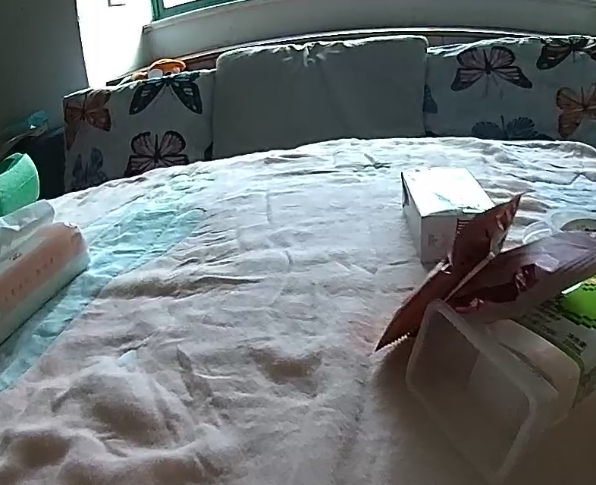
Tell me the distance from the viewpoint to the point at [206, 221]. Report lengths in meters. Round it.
That's 0.51 m.
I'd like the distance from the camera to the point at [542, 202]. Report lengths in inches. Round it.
Around 17 in.
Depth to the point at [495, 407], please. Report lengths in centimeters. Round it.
19 cm or so.
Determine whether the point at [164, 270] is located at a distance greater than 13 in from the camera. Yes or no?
yes
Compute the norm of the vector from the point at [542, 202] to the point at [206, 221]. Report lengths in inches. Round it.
Looks like 14 in.
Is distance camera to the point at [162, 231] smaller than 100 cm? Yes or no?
yes
